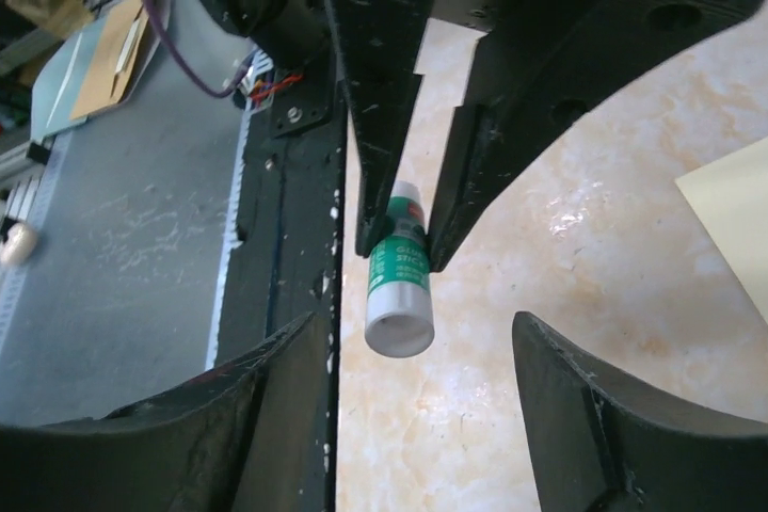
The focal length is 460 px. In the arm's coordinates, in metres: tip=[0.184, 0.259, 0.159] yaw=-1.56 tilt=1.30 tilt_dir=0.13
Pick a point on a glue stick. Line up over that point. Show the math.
Glue stick: at (400, 331)
Spot straight below the gripper: (417, 322)
Offset right in the image: about 0.004 m
Offset up in the image: about -0.008 m
Image right, in the arm's axes = (cos(yaw), sin(yaw)) = (cos(-1.56), sin(-1.56)) = (0.011, -1.000)
Image up, in the arm's axes = (-sin(yaw), cos(yaw)) = (1.000, 0.011)
Move = offset right * image right + offset up * image up = 0.004 * (0.011, -1.000) + (-0.008) * (1.000, 0.011) = (-0.008, -0.004) m
New position = tip + move = (0.184, 0.259) + (-0.008, -0.004) = (0.176, 0.255) m
Distance to move = sqrt((-0.008)^2 + (-0.004)^2) = 0.009 m
Lined up to begin with (within 0.02 m)? 0.009 < 0.02, so yes
